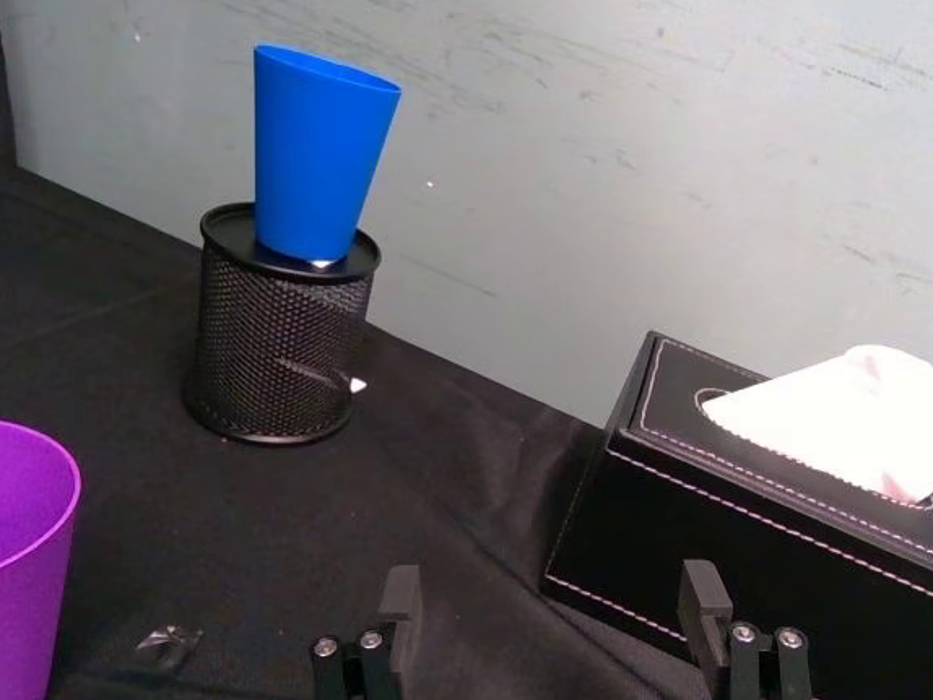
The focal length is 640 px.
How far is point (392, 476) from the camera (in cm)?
33.4
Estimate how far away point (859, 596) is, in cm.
24.8
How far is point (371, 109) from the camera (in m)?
0.27
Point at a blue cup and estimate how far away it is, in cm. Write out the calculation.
Pixel: (319, 153)
Edges: (253, 147), (373, 178)
Size in the image = sqrt((373 - 253)^2 + (178 - 147)^2) = 124 px
Real size: about 5.2 cm
Distance = focal length * real size / size in the image = 640 * 5.2 / 124 = 26.8 cm
